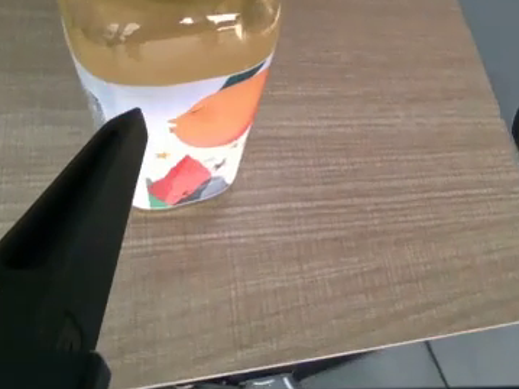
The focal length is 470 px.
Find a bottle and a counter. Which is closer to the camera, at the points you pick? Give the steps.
Bottle: pixel (169, 46), depth ≈ 11.9 cm
Counter: pixel (378, 220), depth ≈ 26.2 cm
Depths: 11.9 < 26.2
Closer to the camera: bottle
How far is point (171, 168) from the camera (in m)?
0.180
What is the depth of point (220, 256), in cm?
23.3
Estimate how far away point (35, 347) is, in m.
0.062
